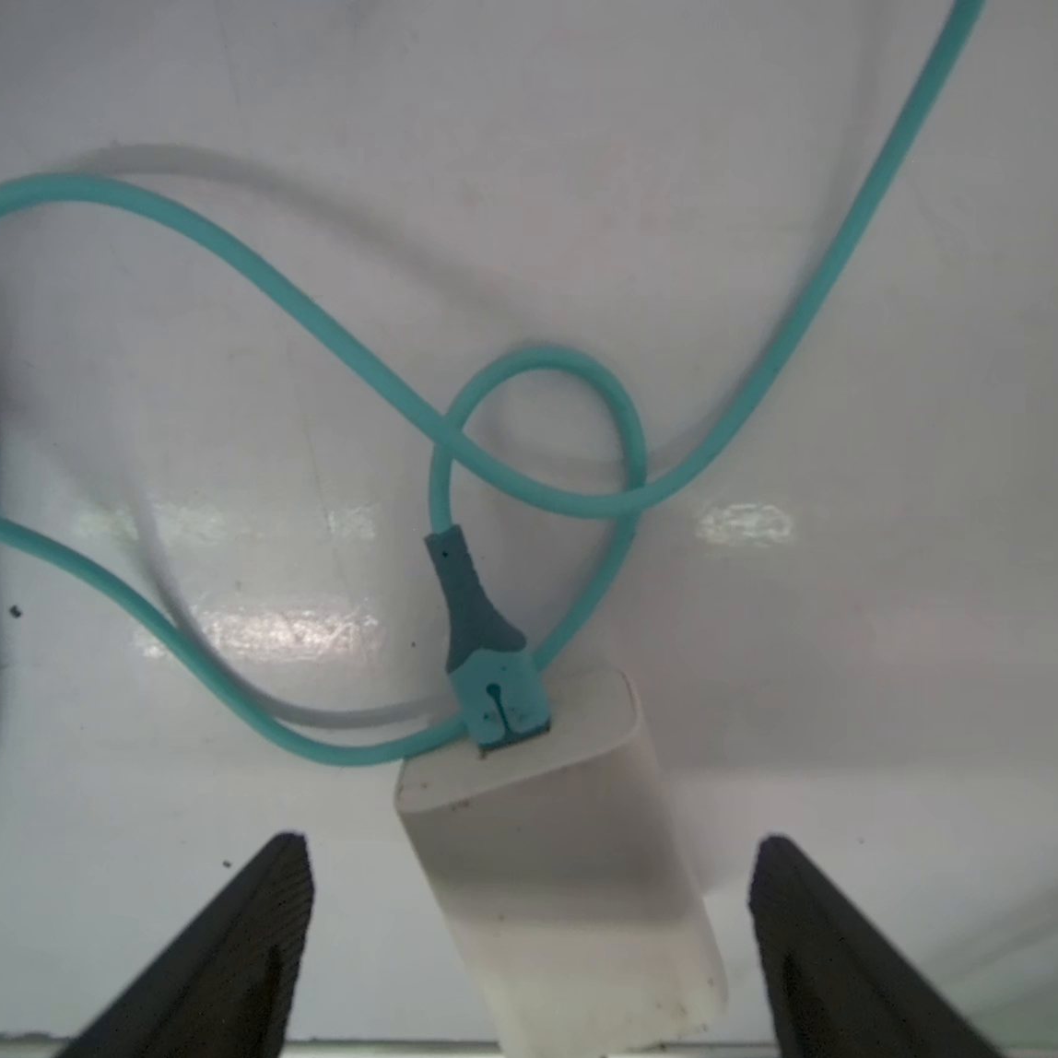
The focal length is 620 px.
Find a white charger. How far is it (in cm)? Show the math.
Location: (558, 891)
Opposite edges: (514, 744), (612, 1053)
Span in pixels = sqrt((612 - 514)^2 + (1053 - 744)^2) = 324 px
Physical span: about 5.7 cm
Distance = focal length * physical span / span in pixels = 620 * 5.7 / 324 = 10.9 cm
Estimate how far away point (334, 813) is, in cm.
13.5
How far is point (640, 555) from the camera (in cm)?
11.9
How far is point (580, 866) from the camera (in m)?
0.104
